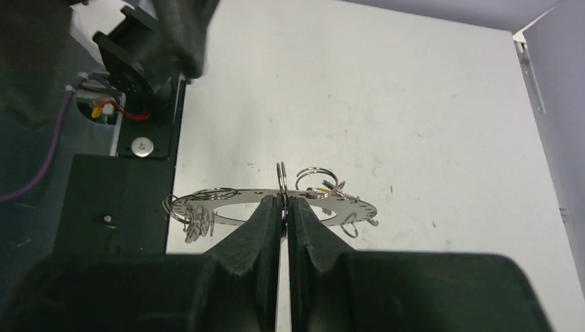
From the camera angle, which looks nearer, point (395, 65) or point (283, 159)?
point (283, 159)

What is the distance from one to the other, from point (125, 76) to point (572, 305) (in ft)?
2.546

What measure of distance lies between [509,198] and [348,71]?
381 millimetres

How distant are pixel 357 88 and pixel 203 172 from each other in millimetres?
313

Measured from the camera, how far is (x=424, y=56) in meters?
0.614

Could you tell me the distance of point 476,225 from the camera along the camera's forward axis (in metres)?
0.523

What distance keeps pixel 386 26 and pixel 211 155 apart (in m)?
0.444

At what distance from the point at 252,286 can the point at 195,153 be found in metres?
0.412

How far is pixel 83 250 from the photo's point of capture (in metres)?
0.378

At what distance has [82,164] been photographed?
40.7 centimetres

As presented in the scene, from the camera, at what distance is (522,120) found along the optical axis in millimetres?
623

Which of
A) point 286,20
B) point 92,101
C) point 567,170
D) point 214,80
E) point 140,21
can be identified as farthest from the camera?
point 567,170

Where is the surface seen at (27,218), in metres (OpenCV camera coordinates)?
(-0.337, 0.067, 0.377)

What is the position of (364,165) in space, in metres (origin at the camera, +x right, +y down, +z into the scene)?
(0.121, -0.001, 0.508)

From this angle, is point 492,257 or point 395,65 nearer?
point 492,257

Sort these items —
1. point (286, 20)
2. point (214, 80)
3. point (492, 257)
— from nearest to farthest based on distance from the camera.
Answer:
1. point (492, 257)
2. point (214, 80)
3. point (286, 20)

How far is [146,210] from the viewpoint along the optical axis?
1.344 feet

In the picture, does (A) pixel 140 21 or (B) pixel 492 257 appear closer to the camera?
(B) pixel 492 257

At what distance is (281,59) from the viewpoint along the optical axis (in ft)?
1.756

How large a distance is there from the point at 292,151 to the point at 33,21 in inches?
15.77

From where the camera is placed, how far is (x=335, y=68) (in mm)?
556

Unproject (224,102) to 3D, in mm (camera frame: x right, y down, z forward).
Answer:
(-111, -102, 487)

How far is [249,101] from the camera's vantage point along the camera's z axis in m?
0.497
